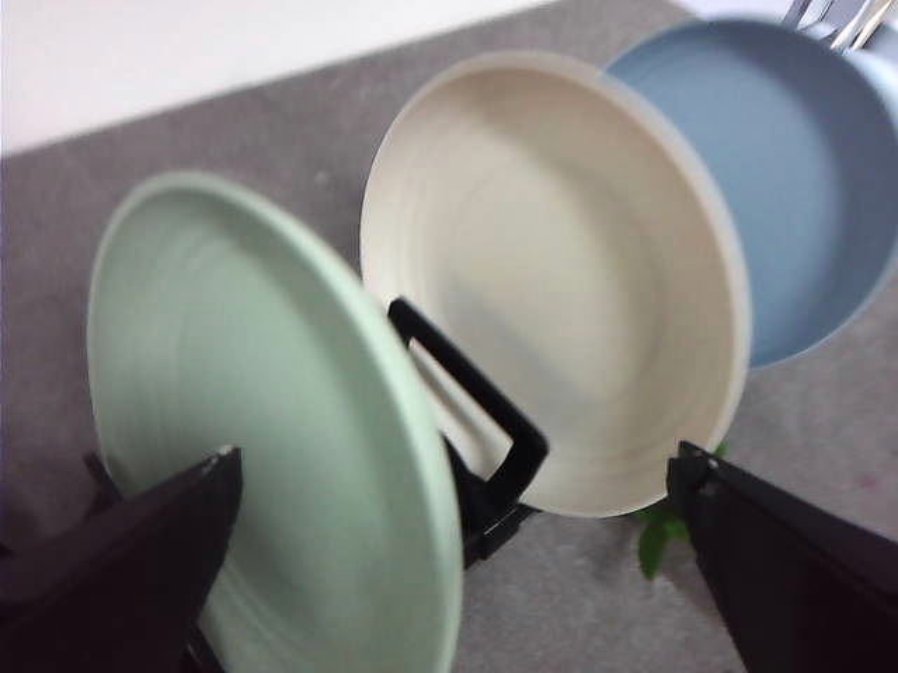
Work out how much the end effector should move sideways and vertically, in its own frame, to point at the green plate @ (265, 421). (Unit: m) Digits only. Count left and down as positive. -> (0.068, 0.034)
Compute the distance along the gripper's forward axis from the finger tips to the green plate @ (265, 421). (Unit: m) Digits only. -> 0.084
